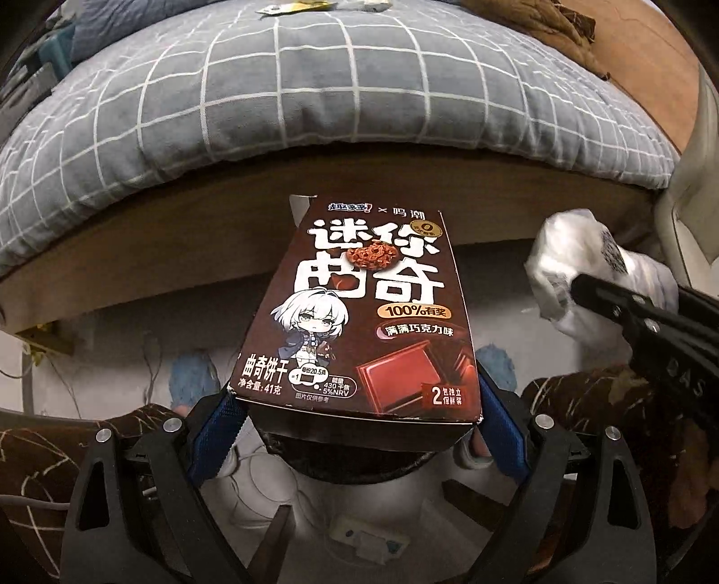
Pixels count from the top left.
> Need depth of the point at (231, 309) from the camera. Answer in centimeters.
Close to 57.6 centimeters.
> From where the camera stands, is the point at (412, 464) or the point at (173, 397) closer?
Going with the point at (412, 464).
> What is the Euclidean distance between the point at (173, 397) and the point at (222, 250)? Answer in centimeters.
Straight line: 36.8 centimeters.
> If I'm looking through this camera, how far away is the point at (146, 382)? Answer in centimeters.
Roughly 49.1 centimeters.
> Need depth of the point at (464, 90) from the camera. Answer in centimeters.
Looks like 14.6 centimeters.
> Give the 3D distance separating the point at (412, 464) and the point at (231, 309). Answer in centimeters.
Around 49.0 centimeters.
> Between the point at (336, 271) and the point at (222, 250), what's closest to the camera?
The point at (336, 271) is the nearer one.
